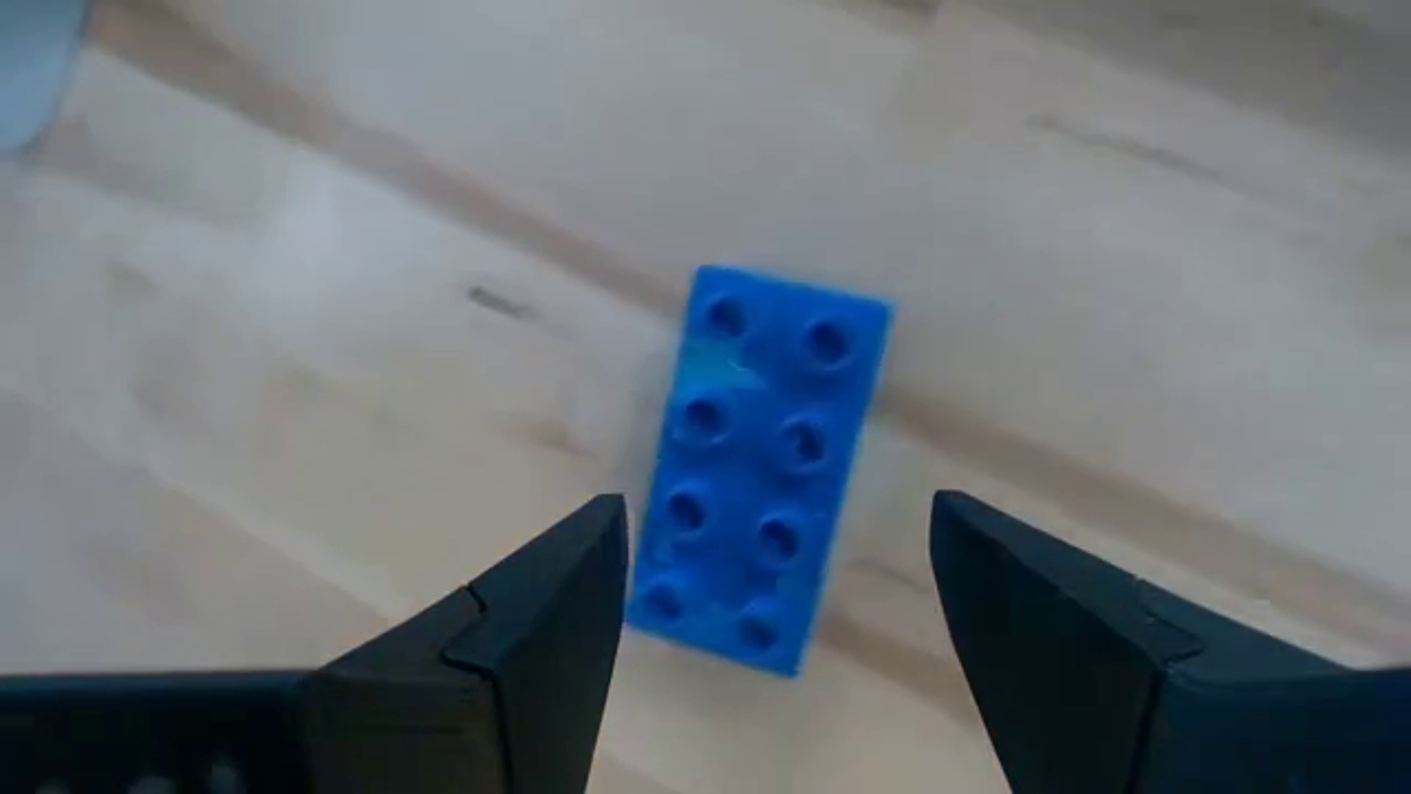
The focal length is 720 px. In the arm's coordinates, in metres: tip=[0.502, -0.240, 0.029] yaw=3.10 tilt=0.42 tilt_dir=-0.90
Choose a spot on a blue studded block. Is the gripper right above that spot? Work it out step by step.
Blue studded block: pixel (757, 468)
Where the gripper would land: (796, 511)
Offset right in the picture ≈ -0.006 m
Offset up in the picture ≈ 0.007 m
Picture right, in the arm's axes = (cos(yaw), sin(yaw)) = (cos(3.10), sin(3.10)) = (-0.999, 0.042)
Picture up, in the arm's axes = (-sin(yaw), cos(yaw)) = (-0.042, -0.999)
Move = offset right × picture right + offset up × picture up = -0.006 × (-0.999, 0.042) + 0.007 × (-0.042, -0.999) = (0.006, -0.007) m
New position = tip + move = (0.502, -0.240) + (0.006, -0.007) = (0.508, -0.247) m
Length of the move = √(0.006² + (-0.007)²) = 0.009 m
Lined up (within 0.02 m)? 0.009 < 0.02, so yes
